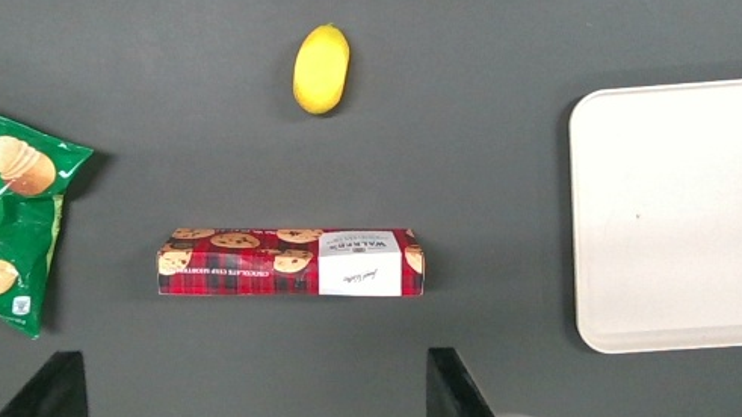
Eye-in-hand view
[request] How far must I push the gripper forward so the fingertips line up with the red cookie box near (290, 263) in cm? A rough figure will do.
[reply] 33 cm
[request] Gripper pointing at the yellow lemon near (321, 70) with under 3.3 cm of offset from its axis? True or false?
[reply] False
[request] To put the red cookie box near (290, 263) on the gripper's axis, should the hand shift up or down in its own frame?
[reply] Down
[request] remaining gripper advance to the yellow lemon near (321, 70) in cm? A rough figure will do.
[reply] 39 cm
